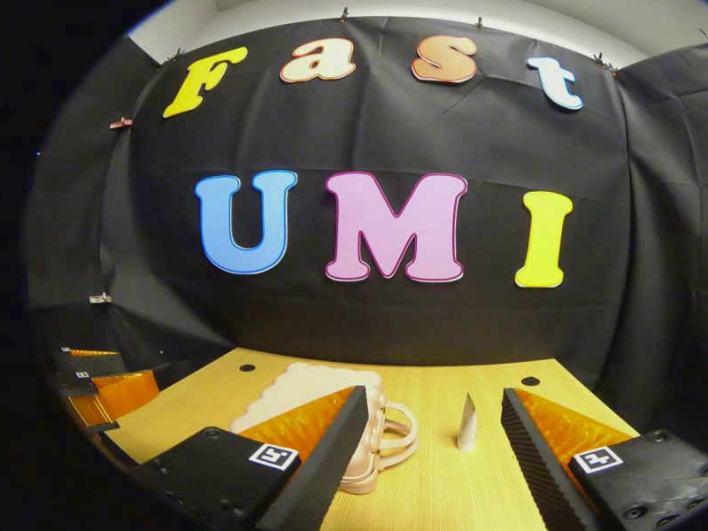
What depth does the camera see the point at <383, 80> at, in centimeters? 63.0
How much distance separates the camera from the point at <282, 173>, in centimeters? 68.6
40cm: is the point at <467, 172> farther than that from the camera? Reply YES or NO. YES
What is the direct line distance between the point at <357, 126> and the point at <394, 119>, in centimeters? 9.8
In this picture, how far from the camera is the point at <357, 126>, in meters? 0.654
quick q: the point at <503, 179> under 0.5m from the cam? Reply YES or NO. NO
